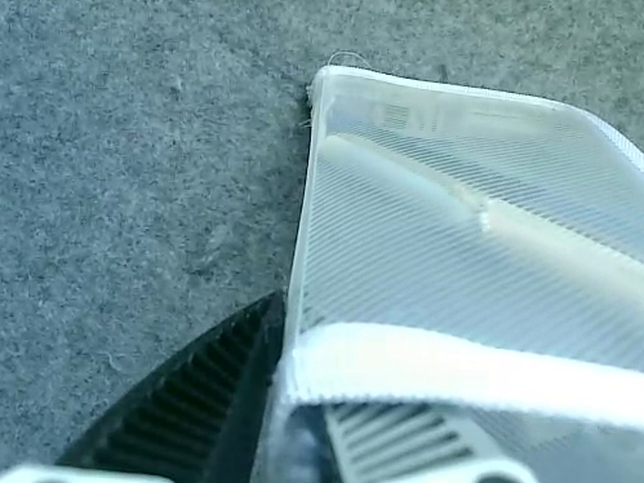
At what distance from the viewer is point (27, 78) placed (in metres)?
0.268

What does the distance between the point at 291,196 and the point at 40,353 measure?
13.3 cm

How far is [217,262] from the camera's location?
26.8 centimetres

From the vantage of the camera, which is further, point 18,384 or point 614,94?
point 614,94

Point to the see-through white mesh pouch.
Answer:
[484,251]

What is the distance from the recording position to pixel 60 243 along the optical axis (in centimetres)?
26.4

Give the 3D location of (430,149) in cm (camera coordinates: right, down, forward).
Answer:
(4.8, -4.1, 25.9)

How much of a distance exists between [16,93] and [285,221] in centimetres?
13.9

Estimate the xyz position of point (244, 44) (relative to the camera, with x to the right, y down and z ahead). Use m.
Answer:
(-0.037, -0.094, 0.276)

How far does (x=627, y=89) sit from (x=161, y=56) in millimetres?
225

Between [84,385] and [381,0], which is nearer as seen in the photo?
[84,385]

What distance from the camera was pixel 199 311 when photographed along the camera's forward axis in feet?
0.873

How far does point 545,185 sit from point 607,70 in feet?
0.263

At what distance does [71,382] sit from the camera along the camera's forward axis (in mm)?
261

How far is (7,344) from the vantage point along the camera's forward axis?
0.260 metres

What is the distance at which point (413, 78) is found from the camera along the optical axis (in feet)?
0.918

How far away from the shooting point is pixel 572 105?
285 mm

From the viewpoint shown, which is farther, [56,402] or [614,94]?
[614,94]
